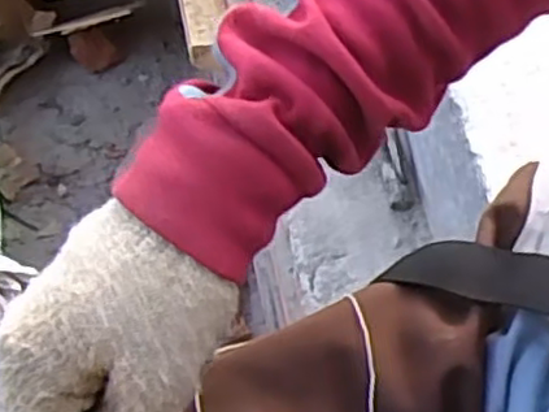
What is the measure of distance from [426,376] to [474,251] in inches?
2.72

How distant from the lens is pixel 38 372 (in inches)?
10.50

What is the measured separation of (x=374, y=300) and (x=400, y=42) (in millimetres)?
136

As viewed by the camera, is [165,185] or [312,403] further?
[312,403]

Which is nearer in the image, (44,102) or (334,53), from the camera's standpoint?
(334,53)

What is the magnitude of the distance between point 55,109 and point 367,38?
1.080m

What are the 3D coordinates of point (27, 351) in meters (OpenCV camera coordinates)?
(-0.079, 0.047, 0.267)

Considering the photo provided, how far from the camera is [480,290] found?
34.3 centimetres

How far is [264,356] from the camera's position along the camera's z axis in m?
0.354

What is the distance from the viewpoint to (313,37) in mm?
270

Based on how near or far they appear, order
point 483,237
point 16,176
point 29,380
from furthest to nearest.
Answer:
point 16,176 > point 483,237 > point 29,380

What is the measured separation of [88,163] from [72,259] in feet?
3.226

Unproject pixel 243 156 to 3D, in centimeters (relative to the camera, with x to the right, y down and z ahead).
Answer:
(-1.0, -1.6, 27.2)

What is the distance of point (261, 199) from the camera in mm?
278

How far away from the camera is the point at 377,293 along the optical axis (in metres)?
0.379

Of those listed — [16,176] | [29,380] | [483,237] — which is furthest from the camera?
[16,176]

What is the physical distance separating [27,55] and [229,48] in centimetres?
108.7

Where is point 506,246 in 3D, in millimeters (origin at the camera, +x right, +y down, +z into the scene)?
(103, 18, 366)

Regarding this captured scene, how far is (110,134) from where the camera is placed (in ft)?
4.174

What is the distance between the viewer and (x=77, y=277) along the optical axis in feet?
0.890

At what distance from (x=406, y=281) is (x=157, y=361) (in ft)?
0.486

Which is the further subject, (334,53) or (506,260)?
(506,260)

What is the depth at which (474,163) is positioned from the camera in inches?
23.28
